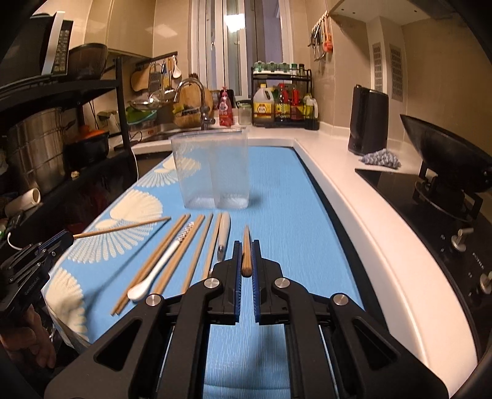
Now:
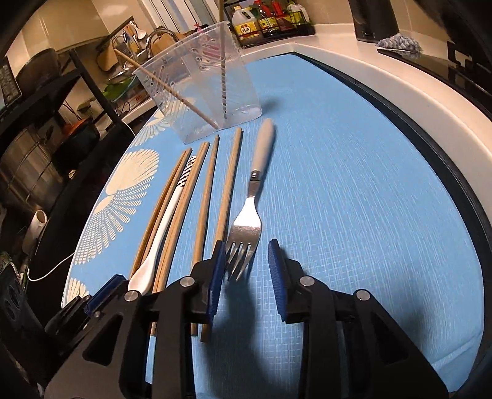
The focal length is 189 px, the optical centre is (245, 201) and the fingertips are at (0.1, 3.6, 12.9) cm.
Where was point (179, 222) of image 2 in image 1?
[173, 265]
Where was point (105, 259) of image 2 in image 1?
[102, 268]
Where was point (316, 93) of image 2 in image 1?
[291, 200]
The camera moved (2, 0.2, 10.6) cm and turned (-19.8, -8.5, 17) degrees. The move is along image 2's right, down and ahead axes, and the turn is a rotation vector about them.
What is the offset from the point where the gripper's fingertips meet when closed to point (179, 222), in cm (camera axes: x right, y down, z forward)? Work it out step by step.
Match in image 1: (173, 265)
Lens distortion: small
With the camera's turn undone = (173, 265) rotated by (19.8, 8.5, -17) degrees = (217, 209)
Disparity in x = 217 − 179 = 38 px
Pixels from centre = 217 − 245 = -28 px
Depth = (focal length × move right − pixels from centre × move ahead) ÷ disparity = (189 × 2 − (-28) × 10.6) ÷ 38 = (378 − (-296.8)) ÷ 38 = 674.8 ÷ 38 = 17.8 cm
Right of the camera ≈ -6.5 cm
Down from the camera ≈ 2.1 cm
Offset = (right, down, depth) − fingertips = (-6.5, 2.1, 17.8) − (0.1, 3.6, 12.9) = (-6.6, -1.5, 4.9) cm
Would the fingertips close on that exact spot? no
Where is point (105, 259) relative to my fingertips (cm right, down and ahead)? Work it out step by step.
Match in image 1: (102, 268)
Lens distortion: too large to triangulate
Depth ≈ 19.2 cm
Right of the camera ≈ -18.7 cm
Down from the camera ≈ 7.9 cm
Offset = (right, down, depth) − fingertips = (-18.7, 7.9, 19.2) − (0.1, 3.6, 12.9) = (-18.8, 4.3, 6.3) cm
Would the fingertips close on that exact spot? no
